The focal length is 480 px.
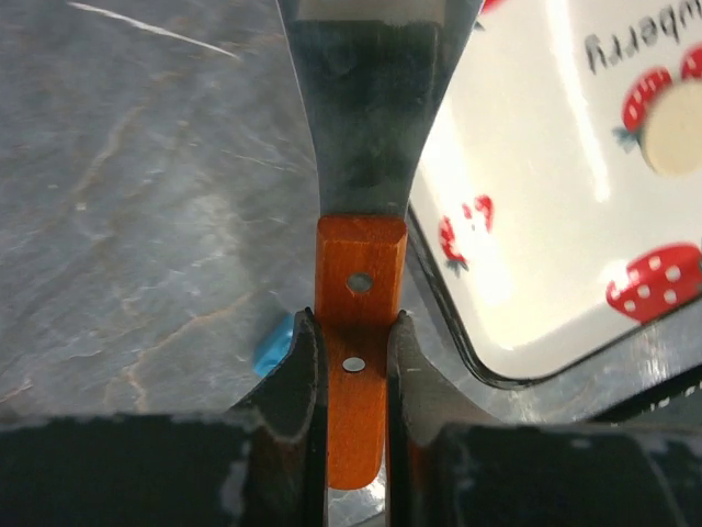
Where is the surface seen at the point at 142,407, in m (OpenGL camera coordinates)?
(-0.117, -0.081, -0.269)

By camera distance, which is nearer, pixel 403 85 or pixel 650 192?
pixel 403 85

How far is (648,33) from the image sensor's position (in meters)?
0.24

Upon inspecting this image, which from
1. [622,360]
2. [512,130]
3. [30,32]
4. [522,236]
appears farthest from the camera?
[622,360]

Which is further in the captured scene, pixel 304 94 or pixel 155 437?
pixel 304 94

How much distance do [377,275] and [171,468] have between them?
9.4cm

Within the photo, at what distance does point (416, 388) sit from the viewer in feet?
0.29

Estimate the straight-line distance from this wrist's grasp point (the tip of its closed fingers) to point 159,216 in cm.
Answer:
13.8

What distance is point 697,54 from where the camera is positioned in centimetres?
24.8

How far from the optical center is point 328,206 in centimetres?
12.4

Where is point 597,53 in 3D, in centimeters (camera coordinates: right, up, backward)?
(12.7, 10.9, -24.0)

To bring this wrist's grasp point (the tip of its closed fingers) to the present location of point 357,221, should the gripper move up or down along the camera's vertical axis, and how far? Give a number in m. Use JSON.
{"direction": "up", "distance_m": 0.030}

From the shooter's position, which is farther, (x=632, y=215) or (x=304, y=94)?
(x=632, y=215)

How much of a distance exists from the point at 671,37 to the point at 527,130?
3.57 inches

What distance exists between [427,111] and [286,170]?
0.14m

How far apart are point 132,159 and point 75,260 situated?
5.9 centimetres

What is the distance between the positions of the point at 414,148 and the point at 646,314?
247mm

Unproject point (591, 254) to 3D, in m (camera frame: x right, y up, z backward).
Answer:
(0.144, 0.006, -0.278)

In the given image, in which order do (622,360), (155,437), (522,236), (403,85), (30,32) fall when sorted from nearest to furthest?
(155,437) → (403,85) → (30,32) → (522,236) → (622,360)

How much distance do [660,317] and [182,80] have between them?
0.983ft

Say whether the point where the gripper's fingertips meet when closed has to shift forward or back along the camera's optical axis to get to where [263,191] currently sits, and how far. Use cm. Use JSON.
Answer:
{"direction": "forward", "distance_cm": 9.1}

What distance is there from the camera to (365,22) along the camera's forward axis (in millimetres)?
101

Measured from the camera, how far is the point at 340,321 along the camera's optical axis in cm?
13.0

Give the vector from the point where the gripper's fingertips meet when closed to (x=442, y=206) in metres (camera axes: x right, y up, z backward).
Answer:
(0.046, 0.049, -0.104)

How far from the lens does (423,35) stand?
0.333ft

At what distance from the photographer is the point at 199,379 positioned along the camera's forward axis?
0.881 ft

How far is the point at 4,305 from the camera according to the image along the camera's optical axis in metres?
0.24
